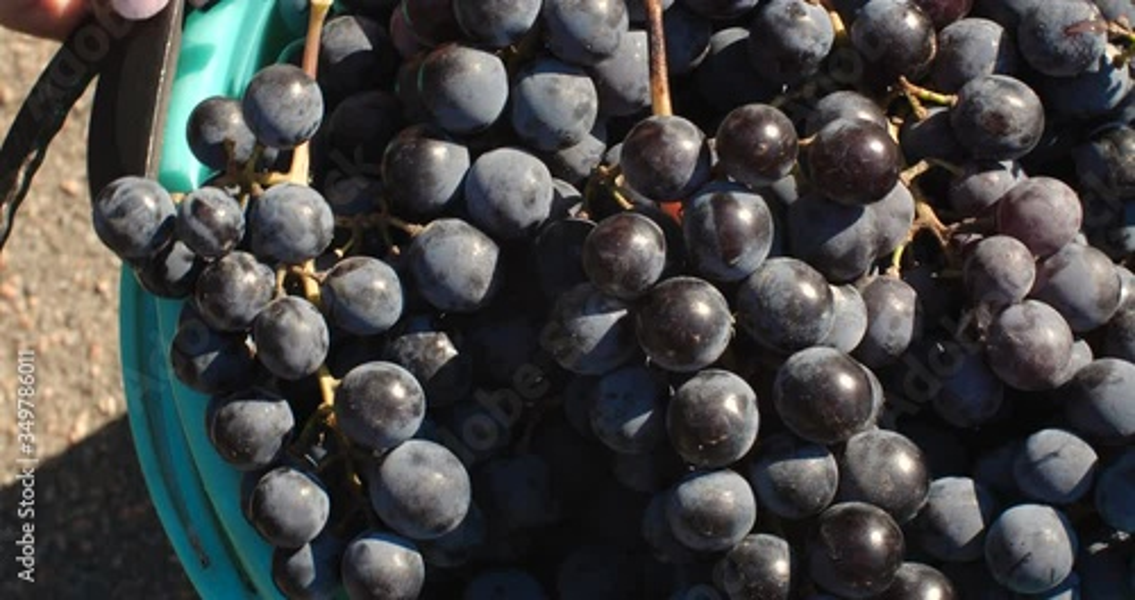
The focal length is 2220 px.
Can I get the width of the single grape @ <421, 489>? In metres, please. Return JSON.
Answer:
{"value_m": 0.017}
